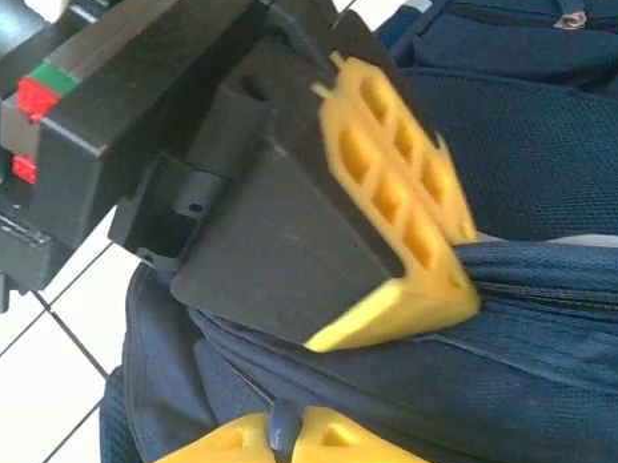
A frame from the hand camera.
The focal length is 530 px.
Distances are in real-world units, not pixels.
What is the Euclidean distance between pixel (321, 285) and pixel (257, 439)?
Answer: approximately 1.4 in
Between pixel (260, 192) and pixel (370, 59), what's closest to the camera?
Answer: pixel (260, 192)
camera to pixel (257, 439) distance pls
Answer: approximately 3.1 in
Next: depth of pixel (321, 285) minus depth of pixel (51, 39).
Answer: approximately 1.0 in
Depth estimate for pixel (529, 254), please.
Answer: approximately 4.5 in
